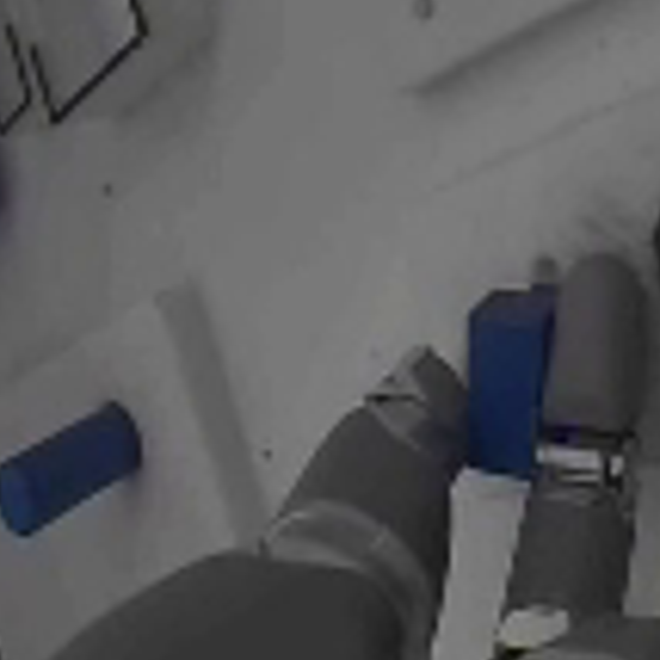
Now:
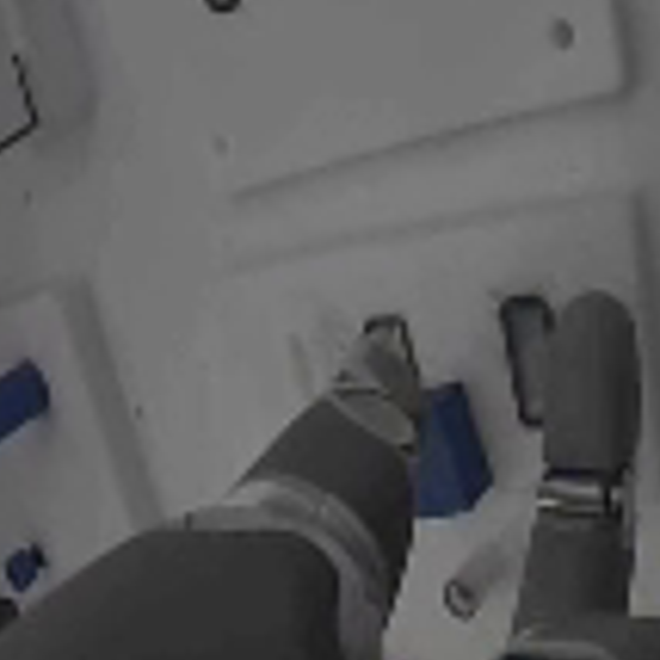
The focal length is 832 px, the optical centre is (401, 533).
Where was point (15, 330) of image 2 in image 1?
[95, 364]
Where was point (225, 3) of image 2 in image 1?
out of view
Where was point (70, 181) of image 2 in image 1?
[176, 147]
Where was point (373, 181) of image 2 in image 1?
[657, 17]
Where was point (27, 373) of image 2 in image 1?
[112, 417]
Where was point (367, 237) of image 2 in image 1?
[659, 85]
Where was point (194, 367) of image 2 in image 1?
[359, 364]
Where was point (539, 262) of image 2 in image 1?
out of view
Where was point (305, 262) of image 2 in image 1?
[562, 139]
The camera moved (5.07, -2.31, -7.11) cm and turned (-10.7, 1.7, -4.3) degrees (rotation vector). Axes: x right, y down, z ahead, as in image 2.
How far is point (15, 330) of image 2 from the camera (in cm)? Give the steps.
Same point in image 1: (95, 364)
Lens distortion: too large to triangulate
Estimated depth ≈ 26.4 cm
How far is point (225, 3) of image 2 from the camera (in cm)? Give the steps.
Same point in image 1: out of view, so can't triangulate
Estimated depth ≈ 17.2 cm
